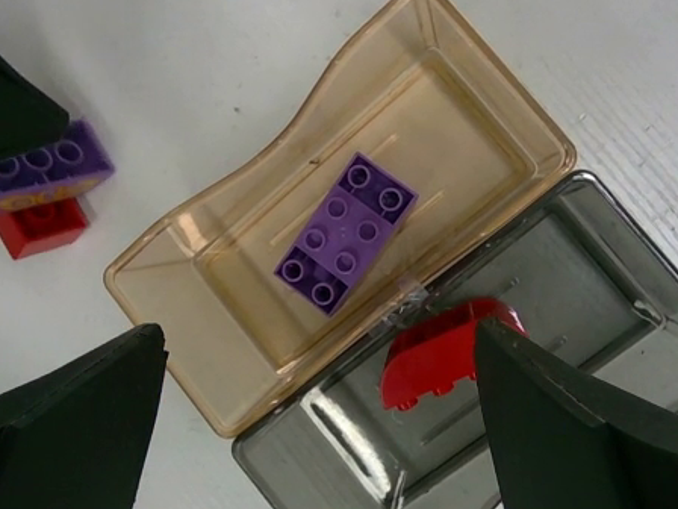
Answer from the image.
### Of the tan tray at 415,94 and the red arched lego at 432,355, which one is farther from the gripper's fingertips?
the tan tray

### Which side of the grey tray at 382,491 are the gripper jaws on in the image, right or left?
left

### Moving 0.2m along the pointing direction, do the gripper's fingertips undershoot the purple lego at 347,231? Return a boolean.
false

